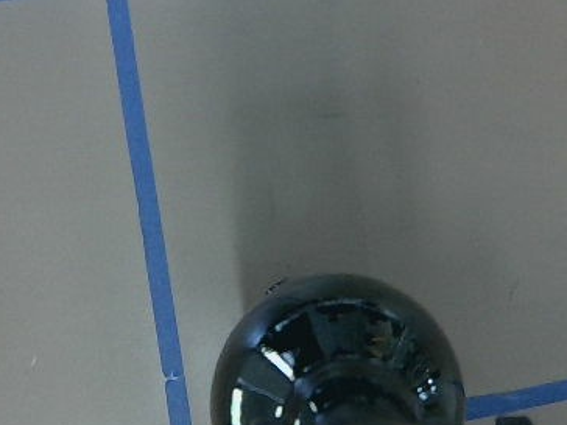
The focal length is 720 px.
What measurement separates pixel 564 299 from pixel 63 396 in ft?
0.822

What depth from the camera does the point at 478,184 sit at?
14.20 inches

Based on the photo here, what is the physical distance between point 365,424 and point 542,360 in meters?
0.255

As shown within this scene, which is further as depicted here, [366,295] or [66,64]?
[66,64]

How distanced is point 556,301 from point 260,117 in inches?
6.94

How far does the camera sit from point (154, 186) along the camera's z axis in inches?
14.12

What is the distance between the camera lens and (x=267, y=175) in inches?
14.16

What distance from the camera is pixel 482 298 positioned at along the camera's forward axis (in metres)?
0.357

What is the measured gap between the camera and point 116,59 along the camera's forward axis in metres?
0.362

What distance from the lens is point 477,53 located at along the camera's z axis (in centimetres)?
36.4

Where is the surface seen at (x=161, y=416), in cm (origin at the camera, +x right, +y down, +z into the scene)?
(-5.8, 9.8, 35.2)

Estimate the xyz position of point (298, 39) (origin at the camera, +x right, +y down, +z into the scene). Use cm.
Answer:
(0.8, -8.8, 36.4)

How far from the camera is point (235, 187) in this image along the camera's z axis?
359 mm

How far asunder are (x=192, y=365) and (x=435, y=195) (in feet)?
0.479

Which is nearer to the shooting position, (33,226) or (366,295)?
(366,295)

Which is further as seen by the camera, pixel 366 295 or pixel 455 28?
pixel 455 28

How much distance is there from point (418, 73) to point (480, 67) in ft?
0.108

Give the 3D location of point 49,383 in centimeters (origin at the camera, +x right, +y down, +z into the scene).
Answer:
(-11.1, 8.1, 35.3)

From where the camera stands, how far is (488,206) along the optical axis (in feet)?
1.182

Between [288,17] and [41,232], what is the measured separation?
0.528 feet

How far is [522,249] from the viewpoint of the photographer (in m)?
0.359
